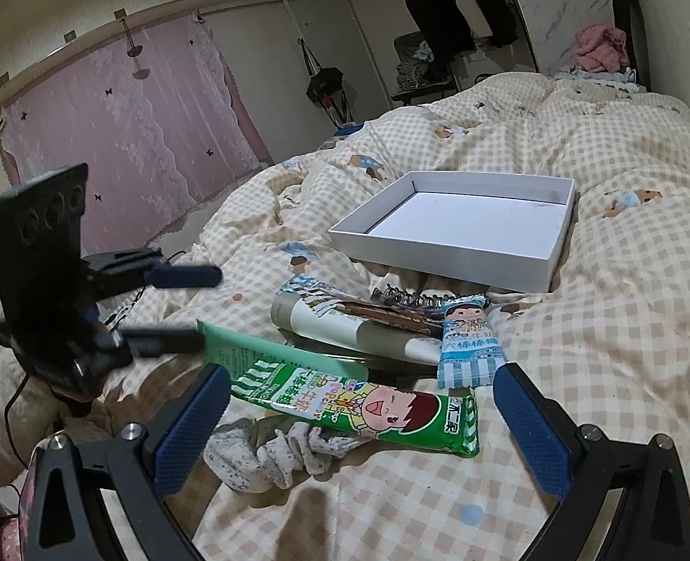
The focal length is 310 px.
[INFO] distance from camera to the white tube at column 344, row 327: 23.2cm
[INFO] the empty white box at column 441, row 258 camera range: 28.8cm
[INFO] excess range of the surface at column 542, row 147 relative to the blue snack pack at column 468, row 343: 17.6cm
